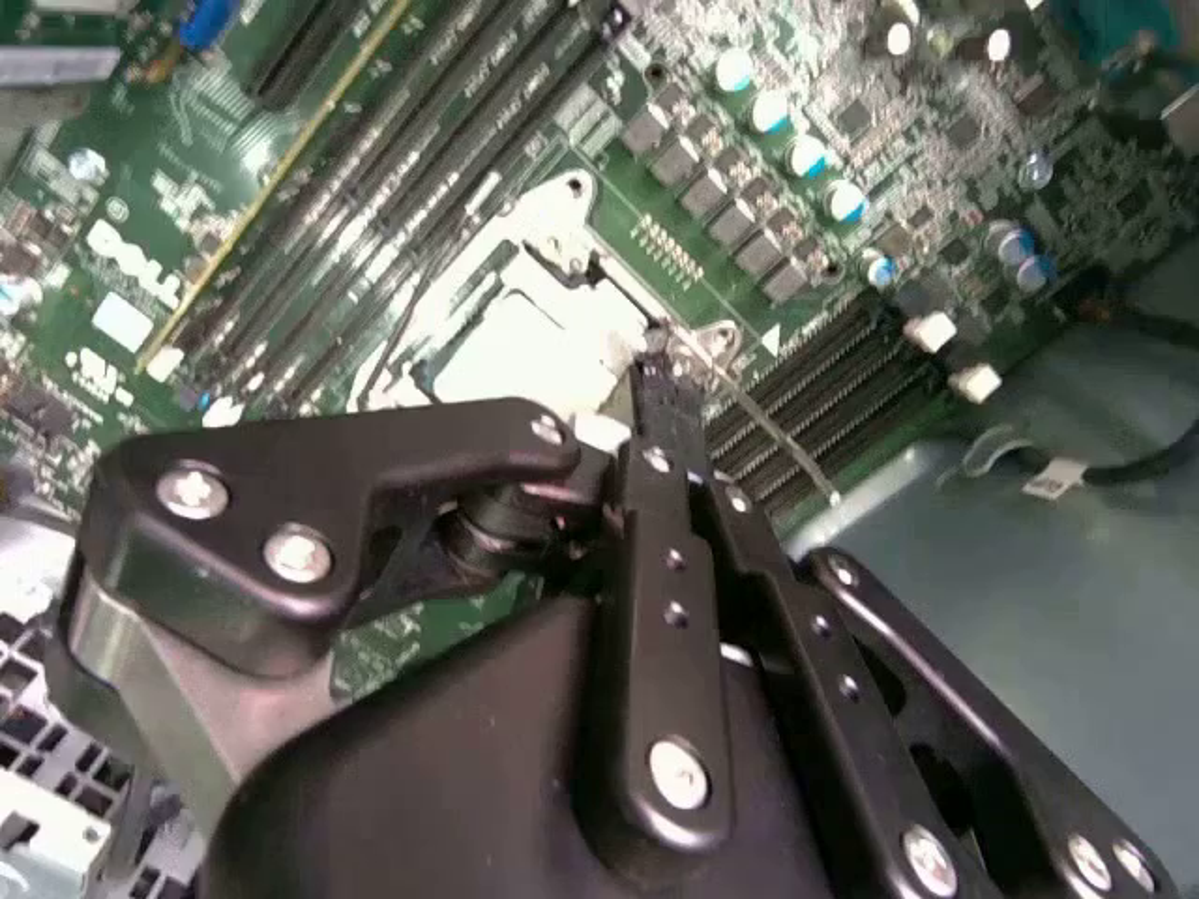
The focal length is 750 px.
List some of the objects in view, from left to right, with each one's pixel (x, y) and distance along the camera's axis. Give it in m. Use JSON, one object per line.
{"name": "black RAM slot", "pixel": [280, 77], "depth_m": 0.174}
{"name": "cylindrical capacitor", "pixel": [733, 68], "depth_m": 0.169}
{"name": "cylindrical capacitor", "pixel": [769, 113], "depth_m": 0.173}
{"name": "cylindrical capacitor", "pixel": [808, 154], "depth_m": 0.177}
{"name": "black RAM slot", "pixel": [836, 373], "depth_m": 0.203}
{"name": "cylindrical capacitor", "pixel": [845, 201], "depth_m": 0.183}
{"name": "green motherboard", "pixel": [855, 218], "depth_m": 0.185}
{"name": "black RAM slot", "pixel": [855, 317], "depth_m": 0.196}
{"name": "black RAM slot", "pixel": [870, 394], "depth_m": 0.206}
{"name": "cylindrical capacitor", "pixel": [877, 268], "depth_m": 0.190}
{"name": "cylindrical capacitor", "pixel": [890, 34], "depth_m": 0.166}
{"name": "black RAM slot", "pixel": [909, 403], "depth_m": 0.207}
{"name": "cylindrical capacitor", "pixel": [993, 45], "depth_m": 0.166}
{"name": "cylindrical capacitor", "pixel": [1006, 242], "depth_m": 0.186}
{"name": "cylindrical capacitor", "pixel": [1035, 274], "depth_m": 0.190}
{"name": "black cable", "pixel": [1175, 332], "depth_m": 0.169}

